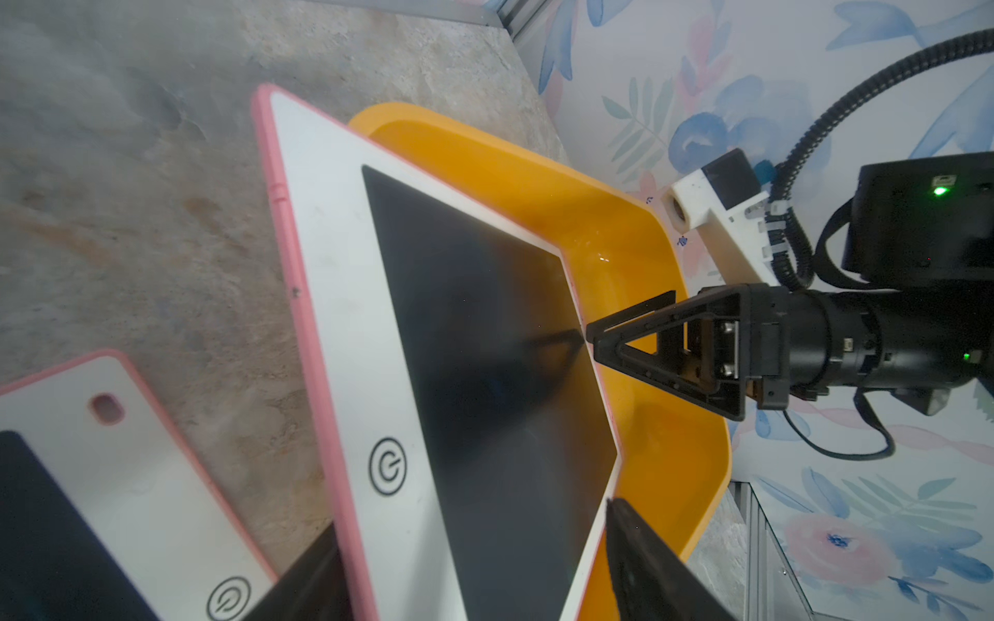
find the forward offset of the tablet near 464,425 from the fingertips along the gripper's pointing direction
2.1 cm
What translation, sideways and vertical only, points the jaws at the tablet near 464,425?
left by 0.8 cm and up by 1.0 cm
